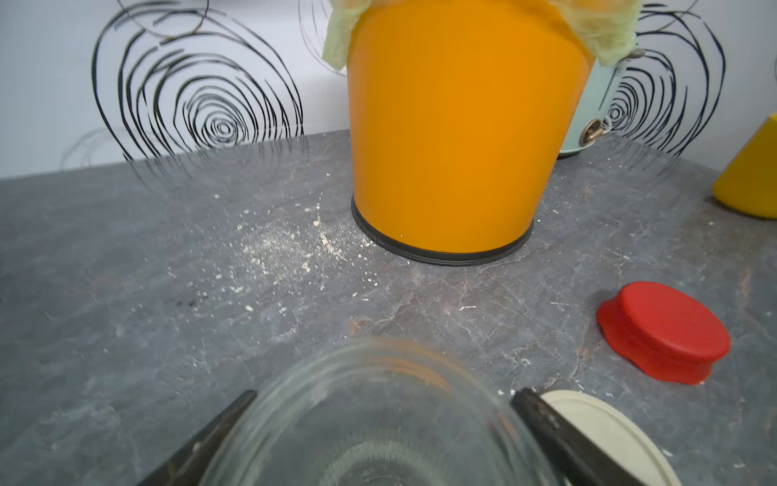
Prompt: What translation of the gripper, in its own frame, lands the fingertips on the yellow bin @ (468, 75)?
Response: 5.5 cm right; 10.2 cm up; 14.8 cm forward.

